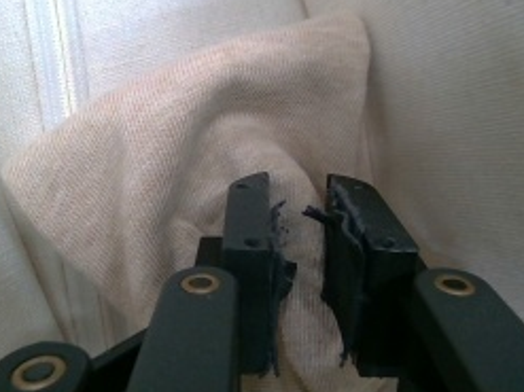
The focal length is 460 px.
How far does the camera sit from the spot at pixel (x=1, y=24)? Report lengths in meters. 0.12 m
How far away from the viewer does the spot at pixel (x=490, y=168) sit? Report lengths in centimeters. 7 cm
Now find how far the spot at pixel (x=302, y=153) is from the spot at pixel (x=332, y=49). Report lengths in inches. 1 in
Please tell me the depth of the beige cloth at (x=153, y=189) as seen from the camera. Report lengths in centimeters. 9 cm
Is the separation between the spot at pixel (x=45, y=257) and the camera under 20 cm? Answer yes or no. Yes
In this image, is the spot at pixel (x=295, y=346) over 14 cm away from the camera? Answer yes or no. No
